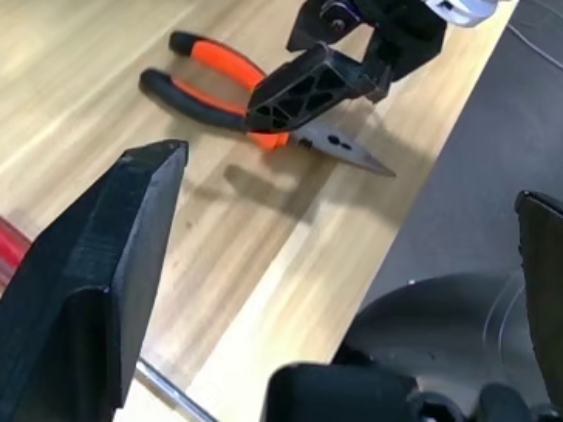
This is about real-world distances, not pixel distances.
Prompt: How far off is pixel (58, 39) from pixel (325, 87)?
Response: roughly 7.0 inches

Prompt: How far off is pixel (341, 223) from pixel (353, 348)?
Response: roughly 11.7 inches

Prompt: How far off is pixel (34, 175) from pixel (421, 118)?
Response: roughly 9.6 inches

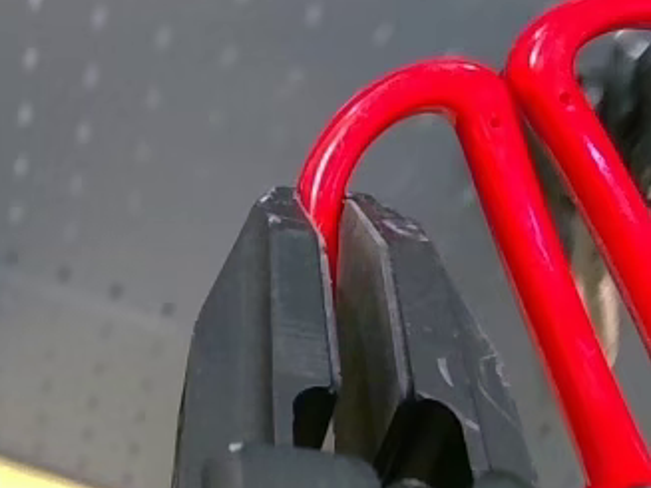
Prompt: How far off is pixel (642, 74) from pixel (367, 281)?
Response: roughly 6.2 inches

Prompt: How far off is pixel (419, 421) from pixel (472, 94)?
Response: roughly 2.2 inches

Prompt: How far off is pixel (442, 351) from pixel (108, 76)?
Response: roughly 8.2 inches

